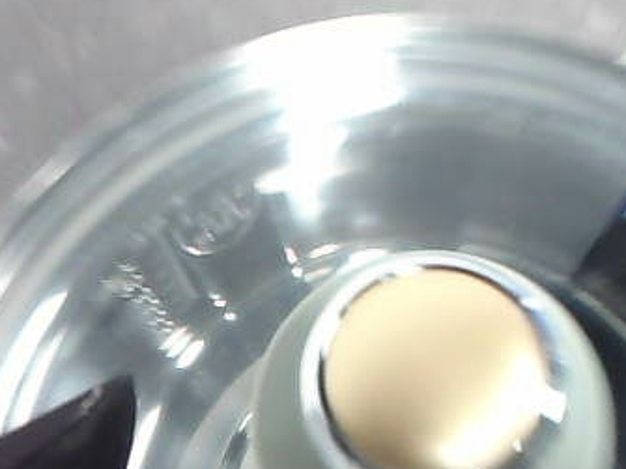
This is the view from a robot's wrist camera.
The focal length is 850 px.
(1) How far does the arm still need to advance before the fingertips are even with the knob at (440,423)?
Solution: About 0.01 m
